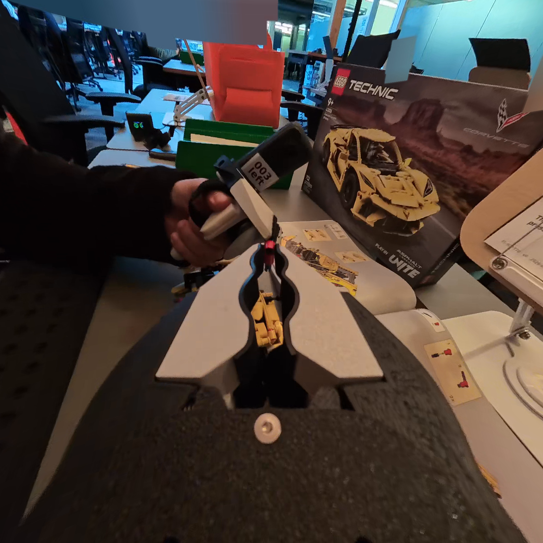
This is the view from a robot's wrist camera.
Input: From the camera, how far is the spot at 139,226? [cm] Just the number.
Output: 27.3
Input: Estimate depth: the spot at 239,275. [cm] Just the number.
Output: 10.6
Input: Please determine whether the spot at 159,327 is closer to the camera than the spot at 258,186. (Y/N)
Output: Y.
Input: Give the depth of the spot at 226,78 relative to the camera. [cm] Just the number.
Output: 86.6
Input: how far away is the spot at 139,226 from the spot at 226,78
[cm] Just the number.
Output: 90.1
